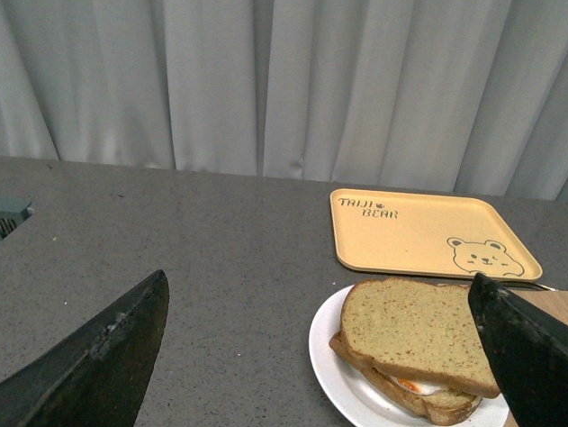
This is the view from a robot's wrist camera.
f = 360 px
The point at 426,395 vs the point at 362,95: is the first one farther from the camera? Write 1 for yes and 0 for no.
0
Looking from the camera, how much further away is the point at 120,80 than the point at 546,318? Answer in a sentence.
My estimate is 0.574 m.
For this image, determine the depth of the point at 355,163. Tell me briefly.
Close to 0.725 m.
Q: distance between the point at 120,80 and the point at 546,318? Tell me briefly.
Straight line: 0.726 m.
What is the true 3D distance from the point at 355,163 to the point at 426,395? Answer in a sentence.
I get 0.482 m.
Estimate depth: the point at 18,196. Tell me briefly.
About 0.641 m.
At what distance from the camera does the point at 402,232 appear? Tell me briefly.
Around 0.610 m.
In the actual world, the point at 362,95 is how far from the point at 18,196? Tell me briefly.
Estimated: 0.644 m.
